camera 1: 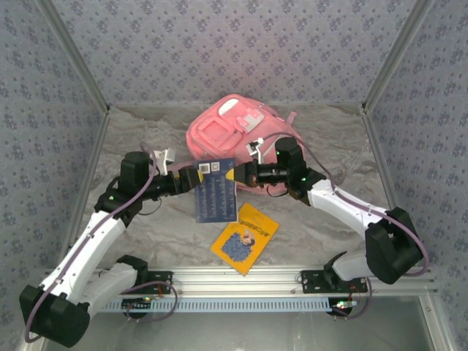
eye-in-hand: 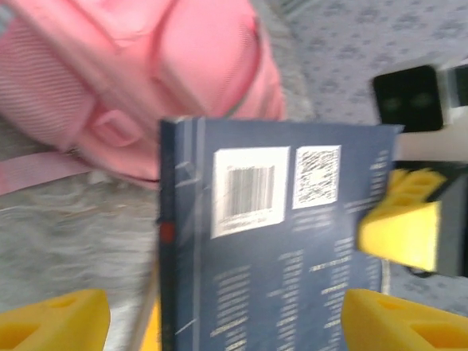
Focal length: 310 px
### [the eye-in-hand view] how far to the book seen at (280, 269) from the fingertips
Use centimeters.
4.1 centimeters

